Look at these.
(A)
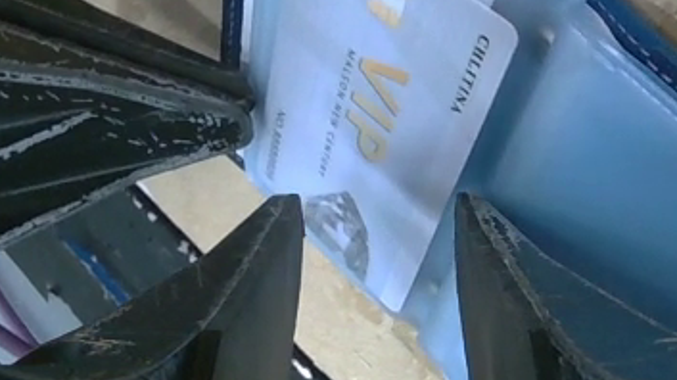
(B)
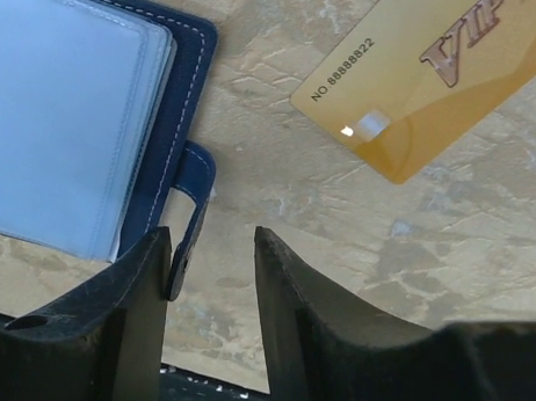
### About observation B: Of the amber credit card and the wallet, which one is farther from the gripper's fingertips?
amber credit card

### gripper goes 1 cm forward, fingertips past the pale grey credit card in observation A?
Nope

